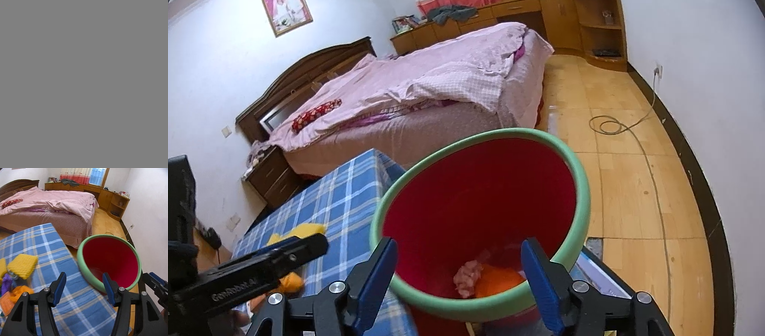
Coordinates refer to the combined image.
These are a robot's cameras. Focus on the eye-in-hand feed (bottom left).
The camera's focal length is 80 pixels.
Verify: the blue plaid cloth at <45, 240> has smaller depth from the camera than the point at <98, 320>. no
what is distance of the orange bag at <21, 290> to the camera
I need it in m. approx. 0.122 meters
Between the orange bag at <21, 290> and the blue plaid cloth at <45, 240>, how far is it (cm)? approx. 20.1 centimeters
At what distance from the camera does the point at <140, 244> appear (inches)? approx. 41.6 inches
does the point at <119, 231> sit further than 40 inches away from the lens yes
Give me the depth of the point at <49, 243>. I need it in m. approx. 0.268 meters
